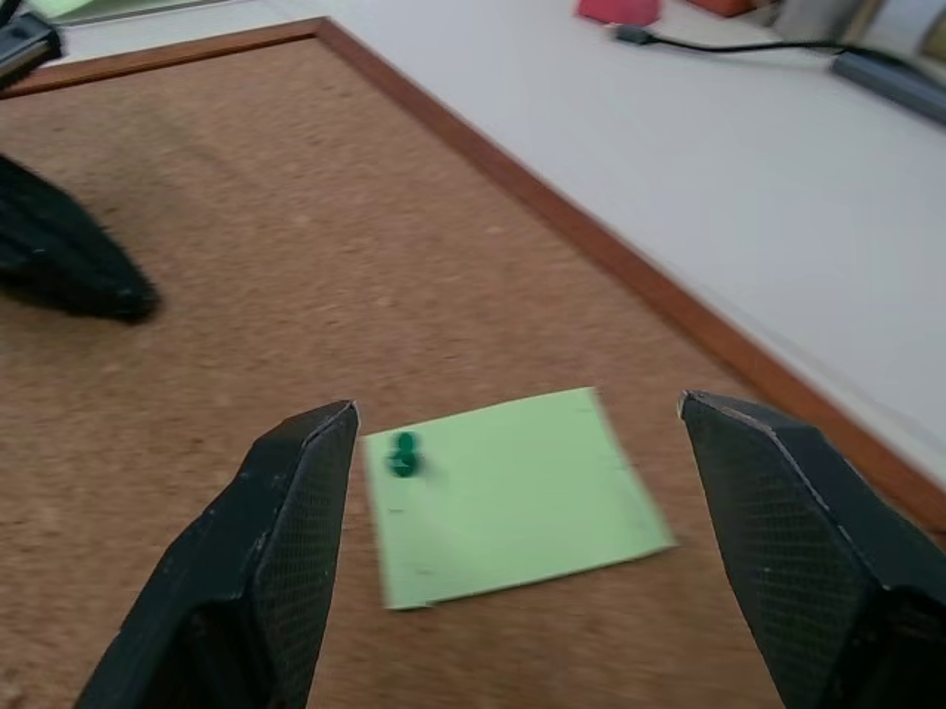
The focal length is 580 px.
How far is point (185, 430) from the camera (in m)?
0.159
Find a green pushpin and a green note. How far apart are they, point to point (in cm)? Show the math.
Green pushpin: at (402, 454), depth ≈ 15.5 cm
Green note: at (510, 494), depth ≈ 15.6 cm
Gap across the image ≈ 3.1 cm
Depth gap = 15.6 - 15.5 = 0.1 cm
Straight-line distance = √(gap across the image² + depth gap²) = √(3.1² + 0.1²) = 3.1 cm
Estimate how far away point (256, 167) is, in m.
0.239
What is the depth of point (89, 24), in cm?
32.8
